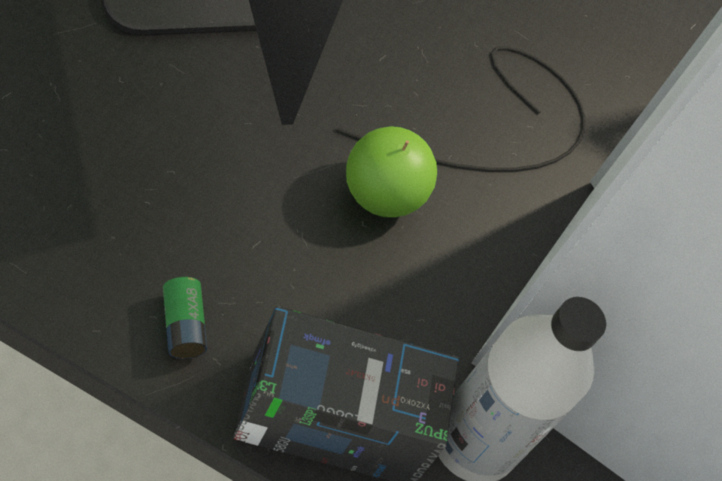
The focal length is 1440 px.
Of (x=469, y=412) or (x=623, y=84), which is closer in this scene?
(x=469, y=412)

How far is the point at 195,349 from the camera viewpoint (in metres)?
0.974

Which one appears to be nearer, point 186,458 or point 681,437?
point 681,437

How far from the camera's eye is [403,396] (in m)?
0.929

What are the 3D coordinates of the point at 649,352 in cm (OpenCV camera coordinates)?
(18.3, 7.1, 91.6)

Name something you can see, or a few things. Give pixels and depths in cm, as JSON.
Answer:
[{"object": "battery", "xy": [184, 318], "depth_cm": 97.2}, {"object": "box", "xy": [347, 397], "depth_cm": 91.8}]

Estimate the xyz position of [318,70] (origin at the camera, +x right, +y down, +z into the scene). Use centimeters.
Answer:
(-3.4, -13.4, 113.9)

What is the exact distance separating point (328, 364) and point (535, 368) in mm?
136

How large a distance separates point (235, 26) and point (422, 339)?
0.956 ft

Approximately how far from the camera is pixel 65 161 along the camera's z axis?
1037 millimetres

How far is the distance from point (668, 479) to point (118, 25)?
0.528 metres

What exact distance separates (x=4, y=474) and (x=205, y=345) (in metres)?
0.976

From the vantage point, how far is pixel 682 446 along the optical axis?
96.4 centimetres

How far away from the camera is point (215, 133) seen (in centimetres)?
108.4

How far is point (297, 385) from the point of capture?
91.3 centimetres

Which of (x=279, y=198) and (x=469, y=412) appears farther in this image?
(x=279, y=198)

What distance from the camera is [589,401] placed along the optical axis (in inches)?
38.94

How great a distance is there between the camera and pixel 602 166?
1132 mm
